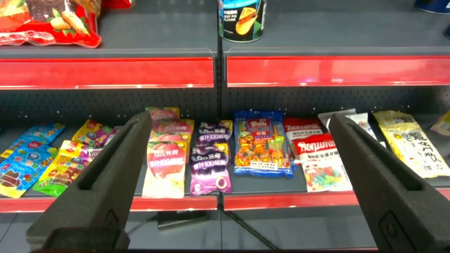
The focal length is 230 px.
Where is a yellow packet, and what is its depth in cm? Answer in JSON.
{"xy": [415, 150], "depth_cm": 69.3}
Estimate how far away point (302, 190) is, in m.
0.619
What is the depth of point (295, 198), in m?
0.616
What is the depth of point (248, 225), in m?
0.916
